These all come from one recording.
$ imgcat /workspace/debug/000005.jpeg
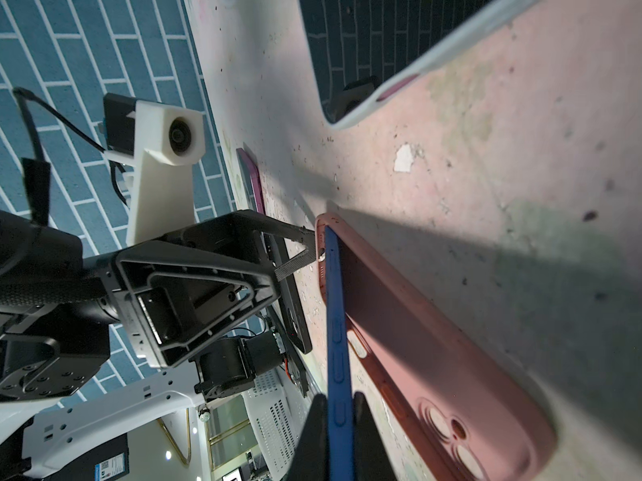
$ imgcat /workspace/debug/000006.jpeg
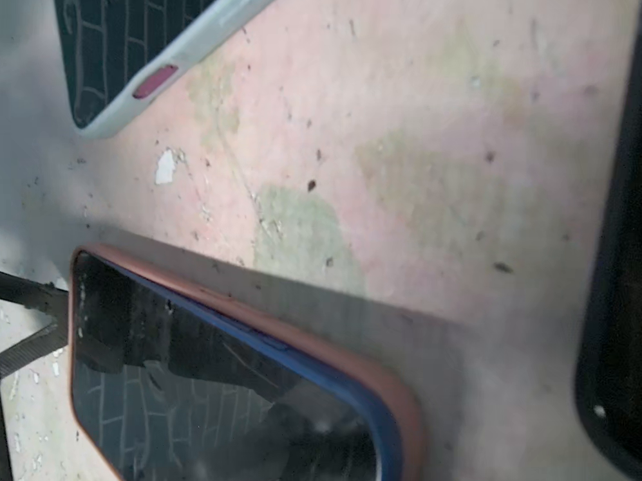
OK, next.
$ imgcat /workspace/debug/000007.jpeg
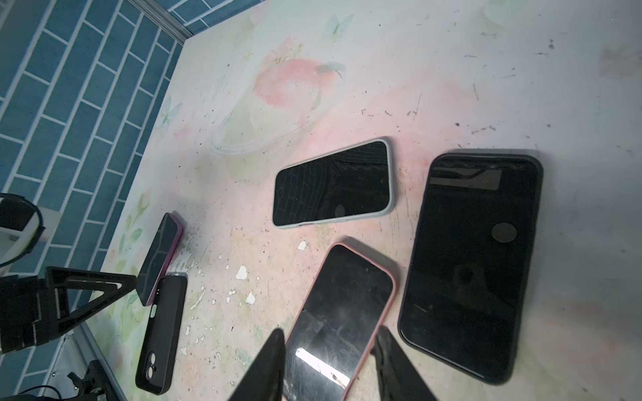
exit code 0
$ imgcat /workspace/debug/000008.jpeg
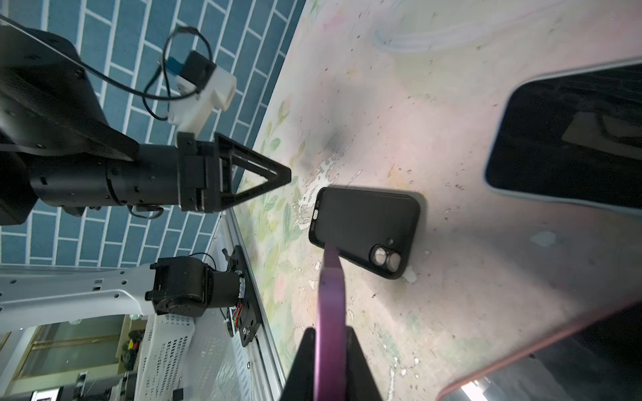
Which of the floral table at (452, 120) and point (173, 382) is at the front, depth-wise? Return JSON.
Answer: {"answer": "floral table at (452, 120)"}
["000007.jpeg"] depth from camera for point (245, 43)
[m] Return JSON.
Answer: {"answer_m": 0.443}
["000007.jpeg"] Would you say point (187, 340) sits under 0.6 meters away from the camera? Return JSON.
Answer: {"answer": true}
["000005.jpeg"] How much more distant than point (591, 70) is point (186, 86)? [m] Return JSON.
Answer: {"answer_m": 0.534}
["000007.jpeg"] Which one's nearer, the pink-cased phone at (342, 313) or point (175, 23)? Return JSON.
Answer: {"answer": "pink-cased phone at (342, 313)"}
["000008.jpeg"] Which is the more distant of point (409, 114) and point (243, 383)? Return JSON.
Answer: {"answer": "point (243, 383)"}
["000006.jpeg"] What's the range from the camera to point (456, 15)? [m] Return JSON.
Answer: {"answer_m": 0.089}
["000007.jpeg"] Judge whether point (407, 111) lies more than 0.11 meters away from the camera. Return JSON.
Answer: {"answer": true}
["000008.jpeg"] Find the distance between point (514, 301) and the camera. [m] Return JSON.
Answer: {"answer_m": 0.144}
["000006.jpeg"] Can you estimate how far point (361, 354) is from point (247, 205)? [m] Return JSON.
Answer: {"answer_m": 0.049}
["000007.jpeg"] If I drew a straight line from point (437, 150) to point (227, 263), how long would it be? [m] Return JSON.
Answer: {"answer_m": 0.291}
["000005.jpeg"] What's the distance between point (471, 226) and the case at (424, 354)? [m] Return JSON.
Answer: {"answer_m": 0.057}
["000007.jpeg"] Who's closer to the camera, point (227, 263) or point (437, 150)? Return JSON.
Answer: {"answer": "point (437, 150)"}
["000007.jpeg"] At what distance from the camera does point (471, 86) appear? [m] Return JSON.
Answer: {"answer_m": 0.207}
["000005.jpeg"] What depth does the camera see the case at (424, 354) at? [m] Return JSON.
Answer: {"answer_m": 0.112}
